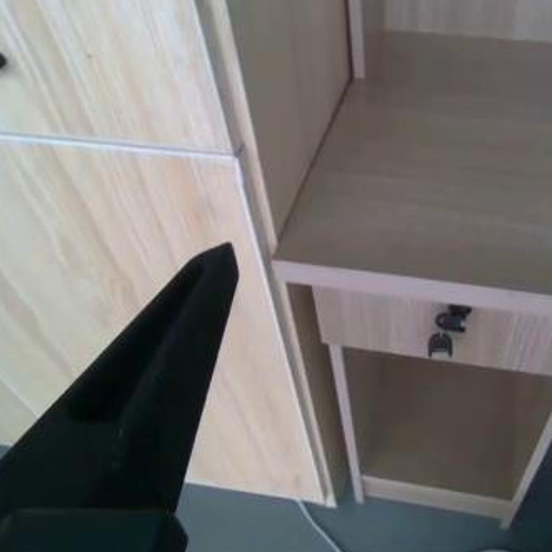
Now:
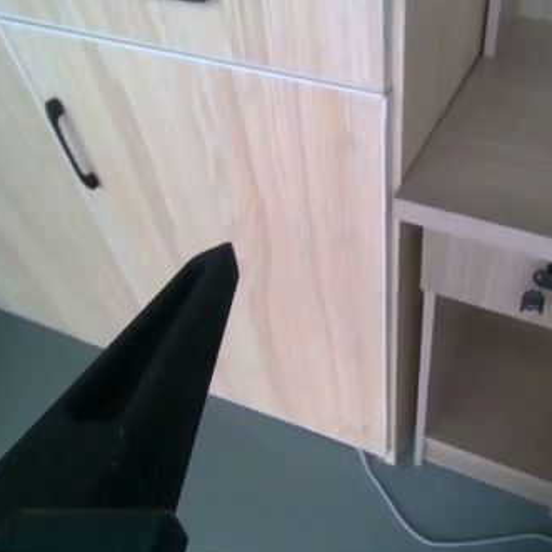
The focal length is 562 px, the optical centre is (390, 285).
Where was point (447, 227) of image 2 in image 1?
[336, 283]
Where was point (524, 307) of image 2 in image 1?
[433, 350]
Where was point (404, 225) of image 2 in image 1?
[290, 286]
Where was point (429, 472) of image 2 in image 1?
[373, 507]
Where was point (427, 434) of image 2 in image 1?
[363, 473]
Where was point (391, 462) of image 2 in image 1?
[331, 505]
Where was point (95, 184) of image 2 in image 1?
out of view
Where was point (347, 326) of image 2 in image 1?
[253, 389]
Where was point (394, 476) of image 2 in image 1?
[337, 518]
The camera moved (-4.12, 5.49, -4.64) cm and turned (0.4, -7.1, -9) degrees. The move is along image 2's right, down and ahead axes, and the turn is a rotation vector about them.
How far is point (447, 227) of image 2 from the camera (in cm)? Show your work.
Same point in image 1: (336, 283)
Lens distortion: small
Without the rotation = (336, 283) rotated by (-0.4, 7.1, 9) degrees = (406, 284)
Parallax in y = 284 - 227 = 57 px
Pixels from centre = 284 - 285 = -1 px
Depth = (focal length × move down - pixels from centre × move ahead) / parallax = (562 × 5.49 - (-1) × (-4.64)) / 57 = (3085.38 - 4.64) / 57 = 3080.74 / 57 = 54.0 cm
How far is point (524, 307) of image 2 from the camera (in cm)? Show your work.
Same point in image 1: (433, 350)
Lens distortion: small
Without the rotation = (433, 350) rotated by (-0.4, 7.1, 9) degrees = (493, 367)
Parallax in y = 367 - 307 = 60 px
Pixels from centre = 367 - 285 = 82 px
Depth = (focal length × move down - pixels from centre × move ahead) / parallax = (562 × 5.49 - 82 × (-4.64)) / 60 = (3085.38 - (-380.48)) / 60 = 3465.86 / 60 = 57.8 cm
